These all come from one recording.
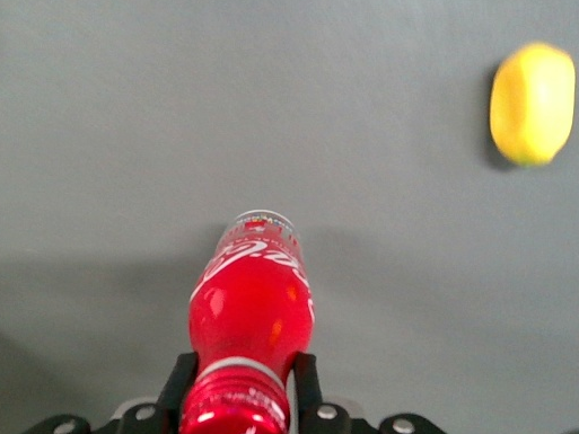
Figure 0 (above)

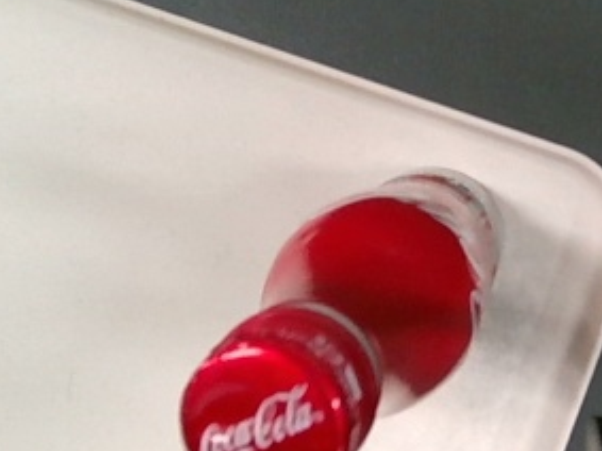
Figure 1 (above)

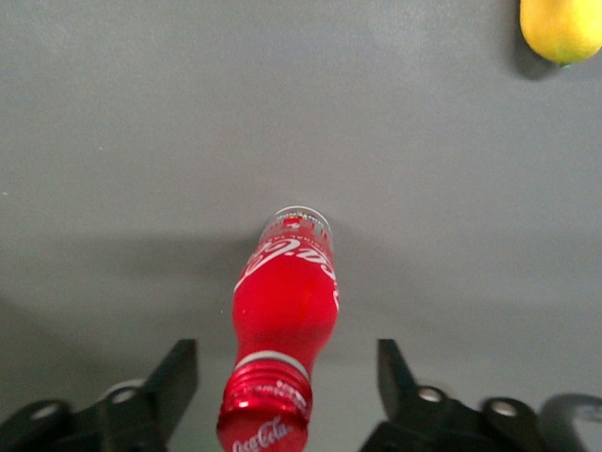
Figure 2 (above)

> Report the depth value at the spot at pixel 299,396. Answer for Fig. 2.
4.0 inches
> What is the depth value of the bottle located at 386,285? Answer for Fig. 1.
7.3 inches
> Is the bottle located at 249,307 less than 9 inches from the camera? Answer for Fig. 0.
Yes
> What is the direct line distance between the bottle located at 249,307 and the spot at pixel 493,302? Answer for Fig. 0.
12.3 inches
